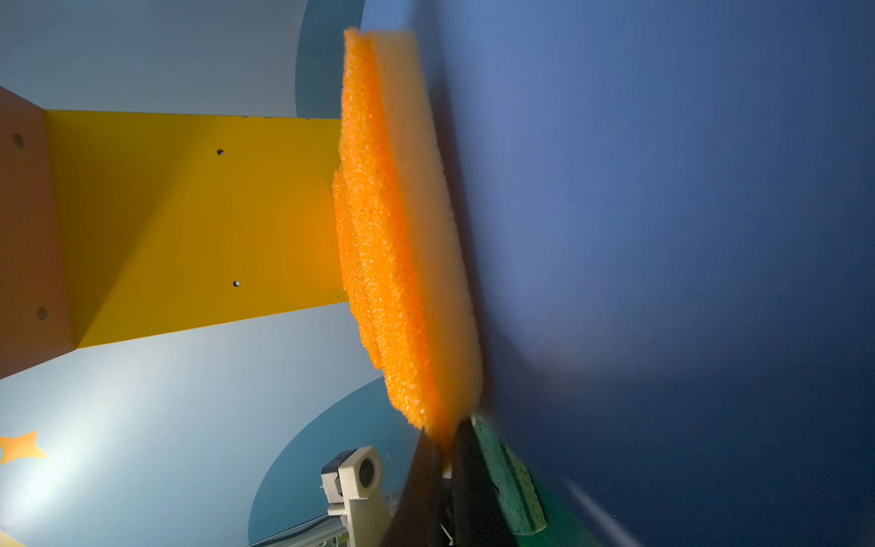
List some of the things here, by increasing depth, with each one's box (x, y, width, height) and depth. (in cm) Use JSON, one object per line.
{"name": "white camera", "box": [321, 446, 70, 101], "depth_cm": 26.0}
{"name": "yellow shelf", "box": [46, 111, 301, 236], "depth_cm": 30.0}

